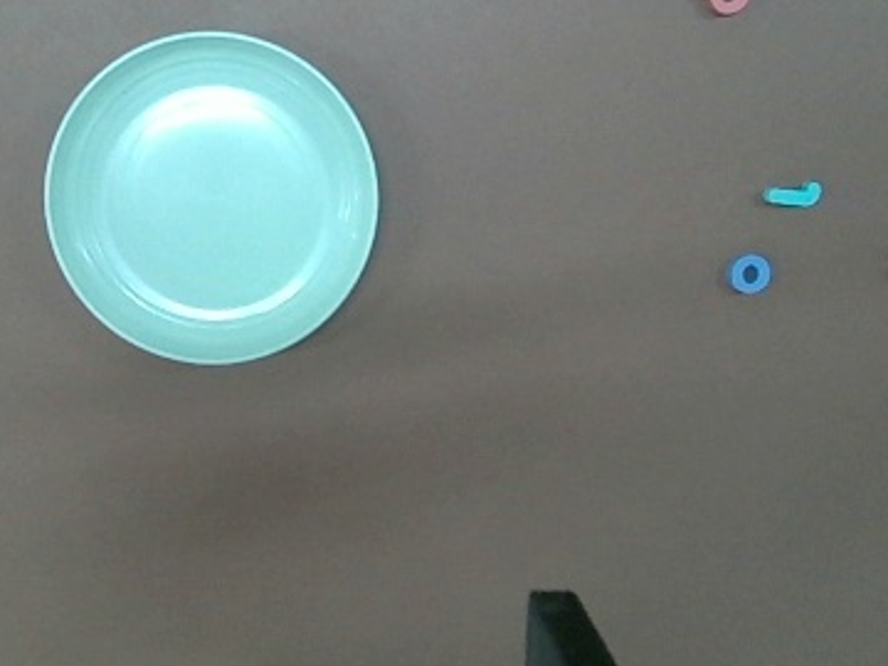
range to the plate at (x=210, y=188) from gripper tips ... 43.6 centimeters.
